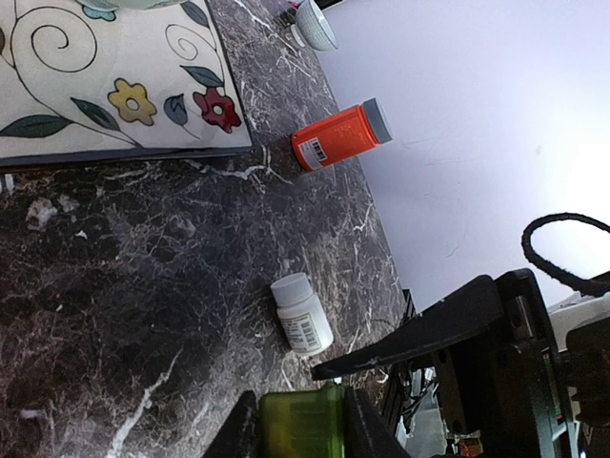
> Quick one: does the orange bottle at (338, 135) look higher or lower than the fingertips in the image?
higher
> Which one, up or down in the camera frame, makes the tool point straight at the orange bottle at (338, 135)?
up
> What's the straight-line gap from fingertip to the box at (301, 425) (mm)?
15
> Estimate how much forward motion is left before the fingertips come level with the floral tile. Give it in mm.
103
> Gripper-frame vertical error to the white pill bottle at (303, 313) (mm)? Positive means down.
61
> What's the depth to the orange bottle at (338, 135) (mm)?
340
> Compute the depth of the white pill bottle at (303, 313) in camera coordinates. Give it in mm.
230
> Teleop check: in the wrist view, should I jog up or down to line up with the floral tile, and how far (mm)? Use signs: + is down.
-104
